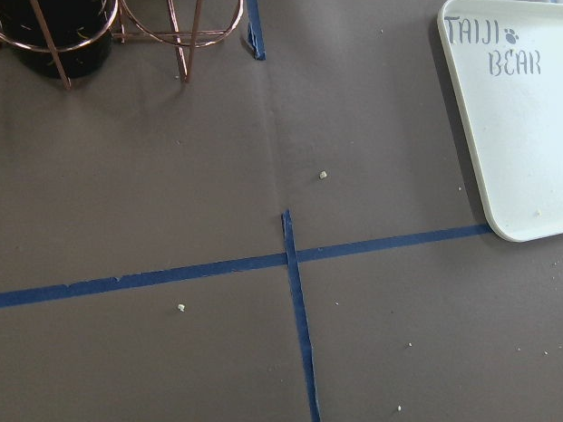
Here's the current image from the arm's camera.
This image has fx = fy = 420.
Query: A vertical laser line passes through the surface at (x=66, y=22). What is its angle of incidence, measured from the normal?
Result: 82°.
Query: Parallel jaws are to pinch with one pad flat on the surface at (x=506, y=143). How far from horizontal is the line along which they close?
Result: 90°.
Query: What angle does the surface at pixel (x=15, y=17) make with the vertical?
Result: 6°.
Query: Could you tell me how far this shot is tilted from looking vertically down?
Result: 21°.
